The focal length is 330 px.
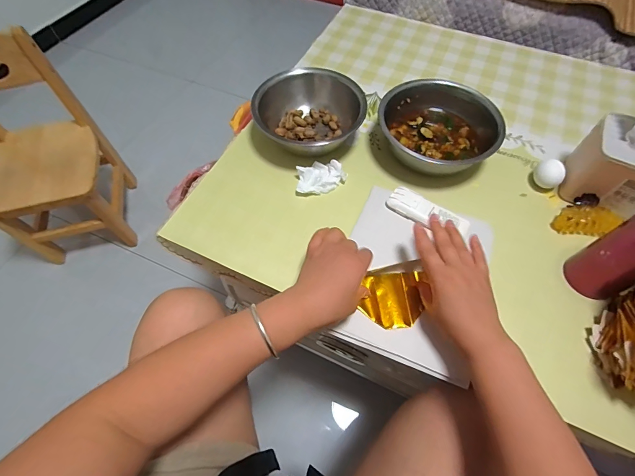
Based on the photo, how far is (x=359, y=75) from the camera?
2.296ft

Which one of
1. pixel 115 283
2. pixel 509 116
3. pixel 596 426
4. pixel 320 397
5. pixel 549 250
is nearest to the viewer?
pixel 596 426

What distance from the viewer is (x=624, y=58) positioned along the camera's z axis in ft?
3.339

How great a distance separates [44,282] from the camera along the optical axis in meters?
1.023

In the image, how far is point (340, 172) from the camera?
0.546 m

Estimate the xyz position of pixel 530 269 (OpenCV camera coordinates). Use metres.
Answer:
(0.317, 0.046, 0.489)

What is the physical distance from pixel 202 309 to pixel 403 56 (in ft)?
2.216

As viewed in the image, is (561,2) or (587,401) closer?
(587,401)

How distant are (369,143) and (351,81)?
109 mm

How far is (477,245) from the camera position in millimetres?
422

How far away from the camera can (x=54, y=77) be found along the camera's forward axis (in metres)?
0.863

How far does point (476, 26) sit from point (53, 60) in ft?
6.419

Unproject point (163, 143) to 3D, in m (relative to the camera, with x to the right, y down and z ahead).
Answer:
(-0.635, -0.391, 1.354)

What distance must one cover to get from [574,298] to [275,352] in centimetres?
41.6

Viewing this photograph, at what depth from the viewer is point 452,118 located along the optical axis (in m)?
0.613

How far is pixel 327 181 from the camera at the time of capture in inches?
21.27

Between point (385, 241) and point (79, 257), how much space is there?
1.053m

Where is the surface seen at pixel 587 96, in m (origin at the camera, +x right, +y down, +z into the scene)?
(0.543, -0.285, 0.661)

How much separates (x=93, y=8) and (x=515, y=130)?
231.8 centimetres

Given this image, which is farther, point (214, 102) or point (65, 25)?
point (65, 25)

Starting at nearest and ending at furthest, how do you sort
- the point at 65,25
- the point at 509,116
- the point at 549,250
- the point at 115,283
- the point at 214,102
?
the point at 549,250
the point at 509,116
the point at 115,283
the point at 214,102
the point at 65,25

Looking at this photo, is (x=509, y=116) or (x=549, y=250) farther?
(x=509, y=116)

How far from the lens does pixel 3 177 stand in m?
0.822
